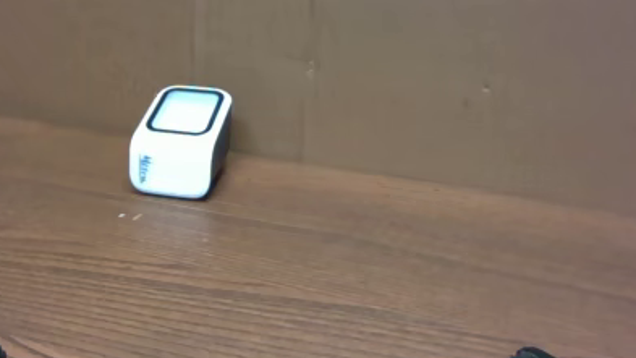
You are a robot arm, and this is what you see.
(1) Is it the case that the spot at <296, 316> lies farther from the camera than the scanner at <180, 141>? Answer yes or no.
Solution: No
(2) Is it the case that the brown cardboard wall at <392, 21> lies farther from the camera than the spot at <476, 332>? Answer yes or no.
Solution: Yes
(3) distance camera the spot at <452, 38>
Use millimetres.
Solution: 575 millimetres
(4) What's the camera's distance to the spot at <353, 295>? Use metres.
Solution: 0.429 metres
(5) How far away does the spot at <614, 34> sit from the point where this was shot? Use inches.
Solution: 21.4 inches
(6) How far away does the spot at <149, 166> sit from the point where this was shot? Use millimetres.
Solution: 535 millimetres
